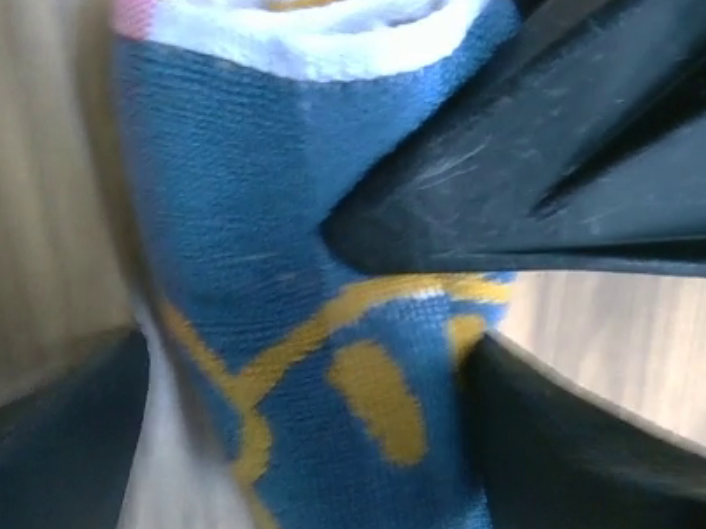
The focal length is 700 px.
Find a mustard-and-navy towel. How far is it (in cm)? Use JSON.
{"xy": [265, 84], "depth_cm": 10.6}
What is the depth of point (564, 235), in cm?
11.0
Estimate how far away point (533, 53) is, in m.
0.098
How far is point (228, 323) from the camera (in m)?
0.123
